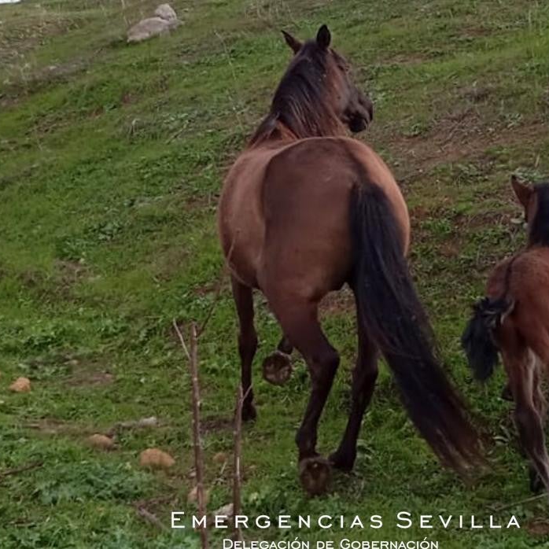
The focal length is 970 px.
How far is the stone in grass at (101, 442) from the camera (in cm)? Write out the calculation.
Opposite edges: (86, 438), (115, 445)
Real size ≈ 18.5 cm
Size in pixels = √((115 - 86)² + (445 - 438)²) = 30 px
Depth = focal length · real size / size in pixels = 970 · 18.5 / 30 = 598.2 cm
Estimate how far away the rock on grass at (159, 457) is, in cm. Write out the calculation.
Opposite edges: (139, 460), (175, 460)
Real size ≈ 20.8 cm
Size in pixels = 175 - 139 = 36 px
Depth = focal length · real size / size in pixels = 970 · 20.8 / 36 = 560.4 cm
